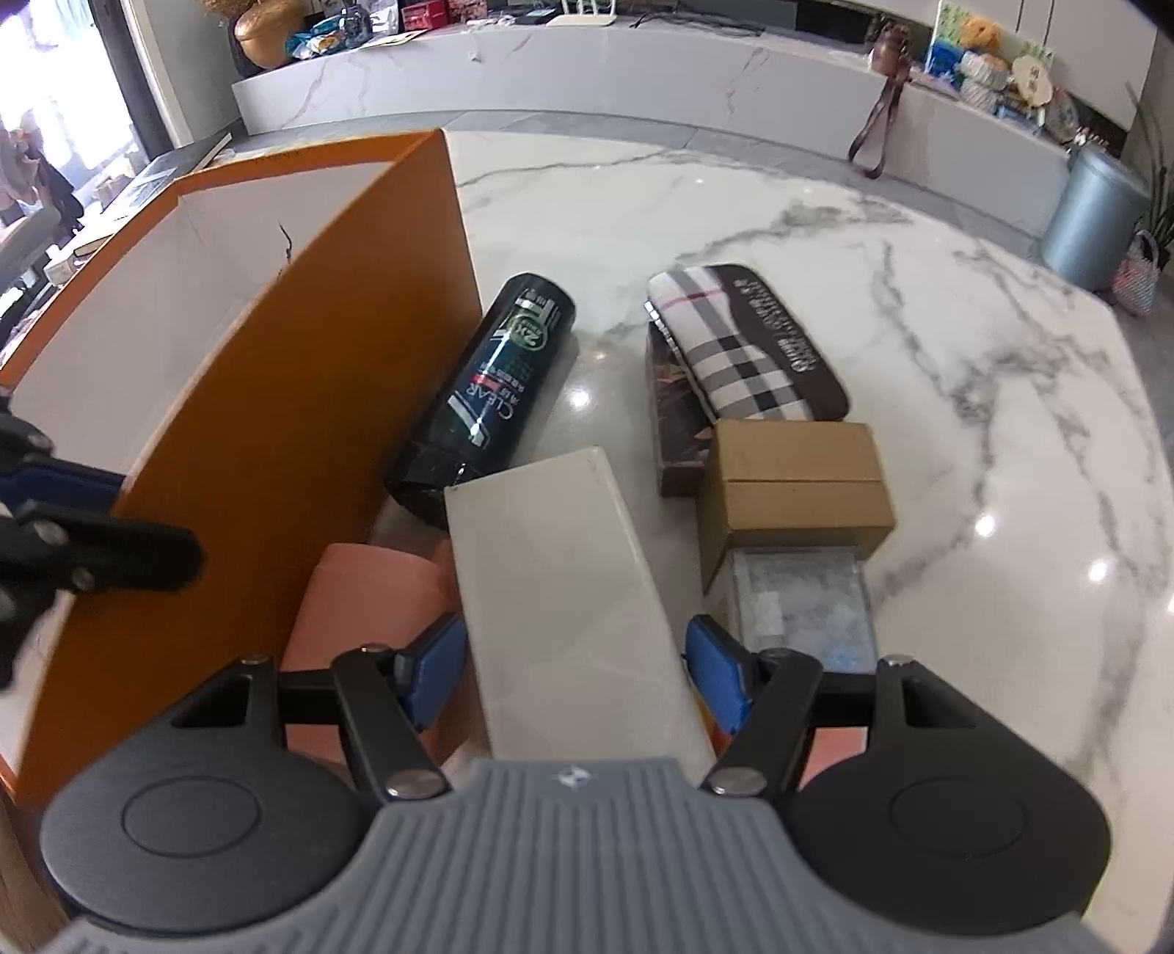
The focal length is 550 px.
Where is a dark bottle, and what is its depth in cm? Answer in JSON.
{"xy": [492, 390], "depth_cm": 22.9}
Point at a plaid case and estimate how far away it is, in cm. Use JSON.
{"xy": [742, 346], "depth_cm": 21.8}
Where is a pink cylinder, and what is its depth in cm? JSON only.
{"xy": [367, 602], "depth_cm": 16.0}
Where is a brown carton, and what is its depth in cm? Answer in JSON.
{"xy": [797, 485], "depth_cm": 16.8}
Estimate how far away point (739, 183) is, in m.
0.376
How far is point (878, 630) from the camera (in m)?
0.193
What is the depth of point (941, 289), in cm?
30.5
